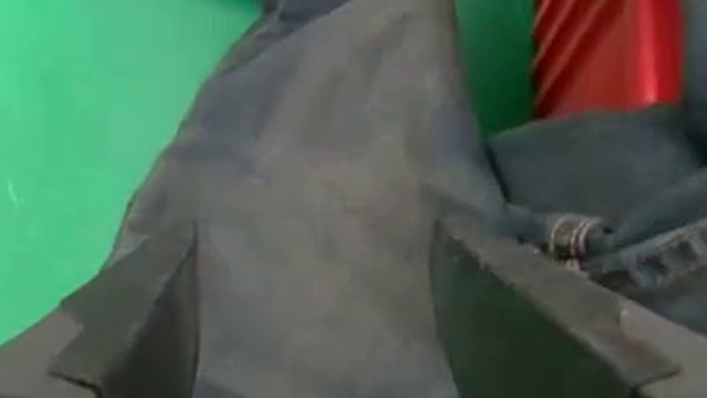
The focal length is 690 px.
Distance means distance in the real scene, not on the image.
How much distance lies between the spot at 109,26 and the spot at 561,194, point to point?
33.3 centimeters

So how far away from us is the spot at 458,294 in this picture?
9.7 centimeters

Between the spot at 109,26 and the spot at 561,194, what's closest to the camera?
The spot at 561,194

distance from camera to the spot at 652,96?
23.3 centimeters

What's nearer the camera in this picture, the spot at 673,43 or the spot at 286,307?
The spot at 673,43

Find the real distance, not the image one, between the spot at 673,43 and the spot at 286,307.
16.5 centimeters

